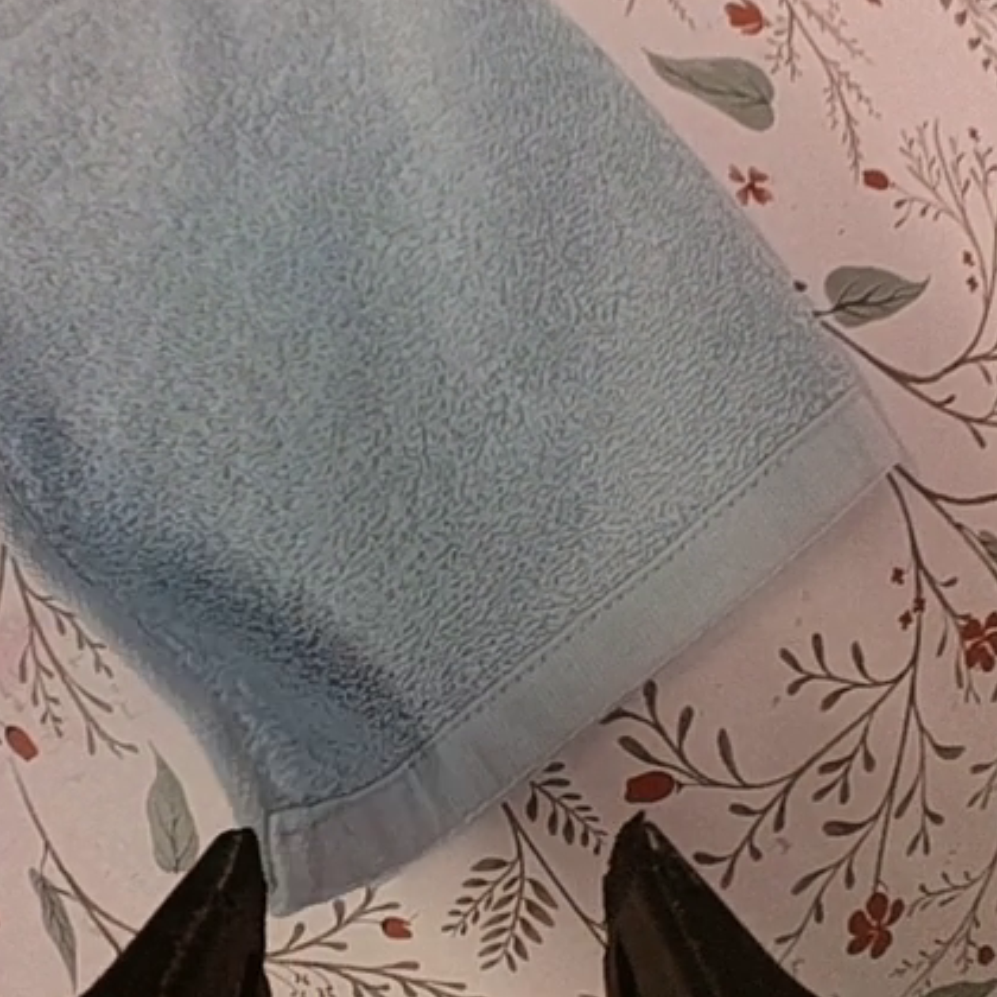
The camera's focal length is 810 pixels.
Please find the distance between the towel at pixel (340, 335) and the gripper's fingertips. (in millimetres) 100
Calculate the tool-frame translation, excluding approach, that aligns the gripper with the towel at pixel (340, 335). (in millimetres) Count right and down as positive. -18, -41
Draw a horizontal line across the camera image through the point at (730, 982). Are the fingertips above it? yes
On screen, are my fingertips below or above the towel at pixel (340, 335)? below
